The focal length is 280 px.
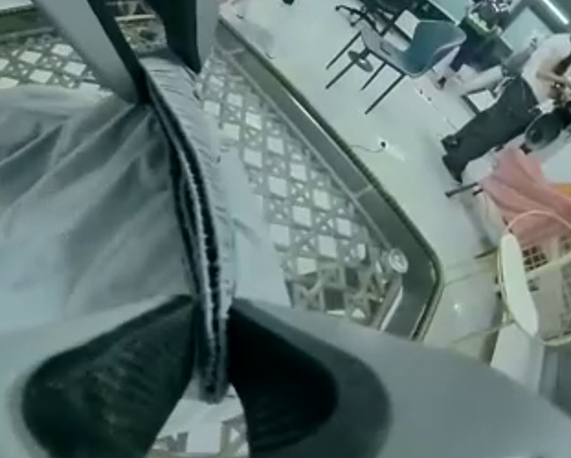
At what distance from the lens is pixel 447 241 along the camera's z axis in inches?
70.99

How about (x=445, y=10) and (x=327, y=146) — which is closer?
(x=327, y=146)

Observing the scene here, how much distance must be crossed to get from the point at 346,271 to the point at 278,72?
0.30 meters

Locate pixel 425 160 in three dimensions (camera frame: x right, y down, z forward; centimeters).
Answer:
(111.4, -48.5, 211.0)

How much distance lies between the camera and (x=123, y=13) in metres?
0.28

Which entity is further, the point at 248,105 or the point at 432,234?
the point at 432,234

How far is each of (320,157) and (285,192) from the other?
8.6 centimetres

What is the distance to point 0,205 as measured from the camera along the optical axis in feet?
0.42

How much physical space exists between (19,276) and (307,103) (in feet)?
1.30

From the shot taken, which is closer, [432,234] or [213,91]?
[213,91]

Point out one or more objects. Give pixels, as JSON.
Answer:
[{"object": "cloth", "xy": [177, 171]}]

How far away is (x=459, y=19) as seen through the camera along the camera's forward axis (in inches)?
130.15

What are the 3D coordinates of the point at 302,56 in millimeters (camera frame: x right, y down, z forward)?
(179, -1283, 1849)

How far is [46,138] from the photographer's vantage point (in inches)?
6.50

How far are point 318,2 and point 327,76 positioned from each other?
1674 millimetres

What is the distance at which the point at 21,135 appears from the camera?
157mm

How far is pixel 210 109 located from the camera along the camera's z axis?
0.30 meters

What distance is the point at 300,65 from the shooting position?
1775 mm
